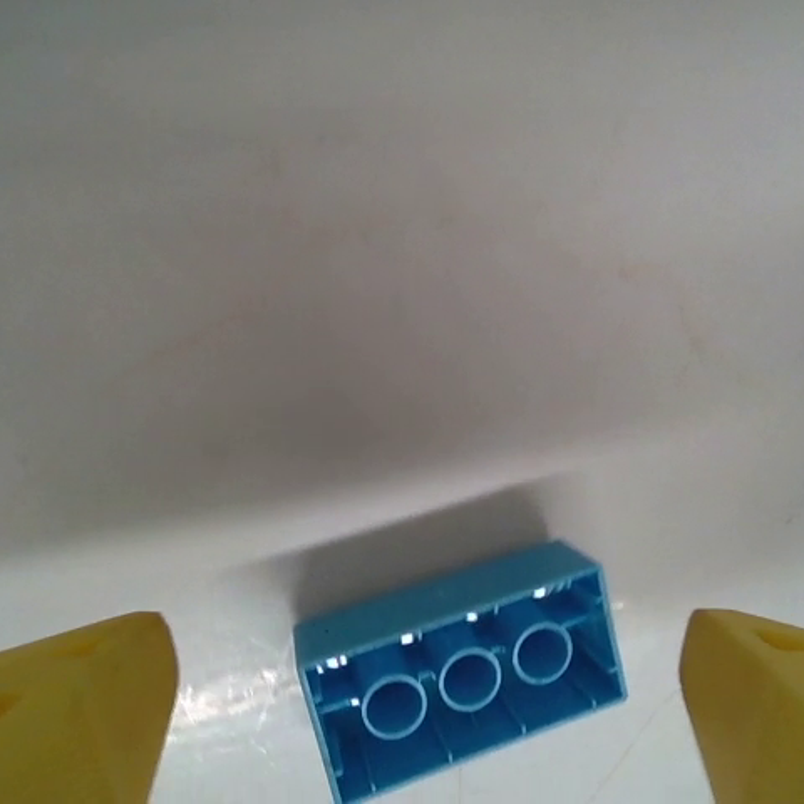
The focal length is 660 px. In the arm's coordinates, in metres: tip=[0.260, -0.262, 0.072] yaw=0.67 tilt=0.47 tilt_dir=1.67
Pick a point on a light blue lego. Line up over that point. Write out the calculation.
Light blue lego: at (461, 685)
Going straight down, the gripper lands at: (361, 545)
Gap right in the picture ≈ 0.016 m
Gap up in the picture ≈ -0.024 m
Picture right, in the arm's axes = (cos(yaw), sin(yaw)) = (cos(0.67), sin(0.67)) = (0.784, 0.621)
Picture up, in the arm's axes = (-sin(yaw), cos(yaw)) = (-0.621, 0.784)
Move = gap right × picture right + gap up × picture up = 0.016 × (0.784, 0.621) + (-0.024) × (-0.621, 0.784) = (0.027, -0.009) m
Target = tip + move = (0.260, -0.262) + (0.027, -0.009) = (0.287, -0.271) m
Length of the move = √(0.027² + (-0.009)²) = 0.028 m
Already lined up (within 0.02 m)? 0.028 ≥ 0.02, so no
